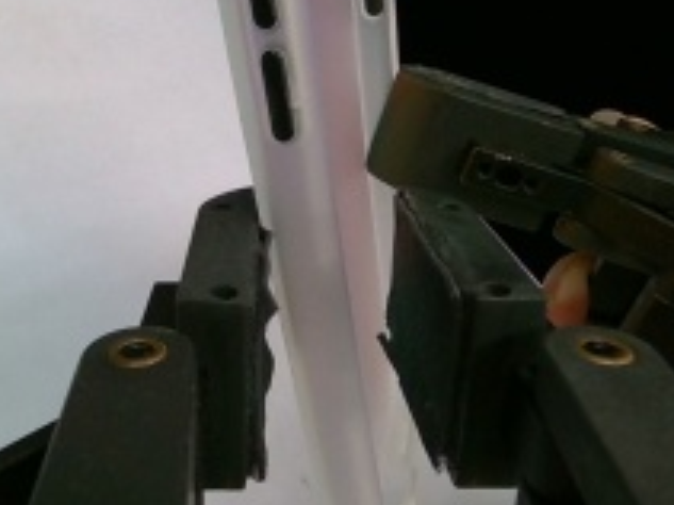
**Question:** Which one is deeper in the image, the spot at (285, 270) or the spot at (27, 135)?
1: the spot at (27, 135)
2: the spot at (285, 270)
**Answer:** 1

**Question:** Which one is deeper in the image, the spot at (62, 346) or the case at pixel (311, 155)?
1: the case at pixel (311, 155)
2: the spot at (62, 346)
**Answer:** 2

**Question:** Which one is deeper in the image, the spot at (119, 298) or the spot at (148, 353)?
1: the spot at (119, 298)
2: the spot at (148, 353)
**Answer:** 1

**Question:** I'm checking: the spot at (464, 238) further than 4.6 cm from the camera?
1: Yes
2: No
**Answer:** 1

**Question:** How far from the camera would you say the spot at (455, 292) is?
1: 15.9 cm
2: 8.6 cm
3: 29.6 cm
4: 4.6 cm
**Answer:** 2

